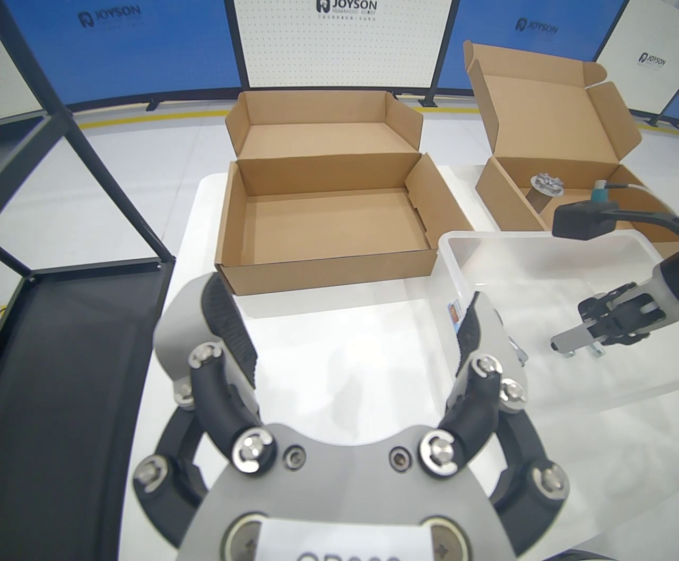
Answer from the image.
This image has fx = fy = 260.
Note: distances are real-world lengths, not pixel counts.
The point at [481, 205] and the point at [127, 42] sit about 2.07 meters from each other.
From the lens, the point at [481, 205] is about 0.45 meters away.
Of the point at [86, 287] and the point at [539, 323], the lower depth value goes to the point at [539, 323].
